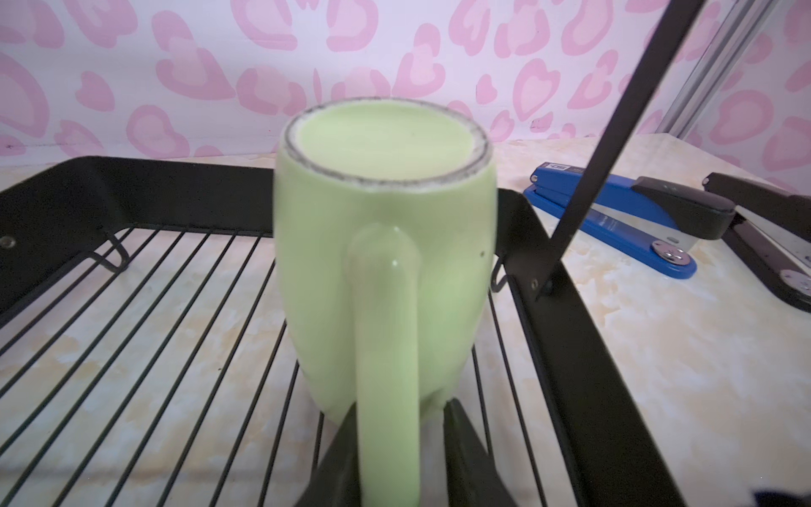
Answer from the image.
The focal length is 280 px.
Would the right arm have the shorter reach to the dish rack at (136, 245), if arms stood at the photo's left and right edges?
No
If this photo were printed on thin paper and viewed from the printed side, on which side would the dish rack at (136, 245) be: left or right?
Left
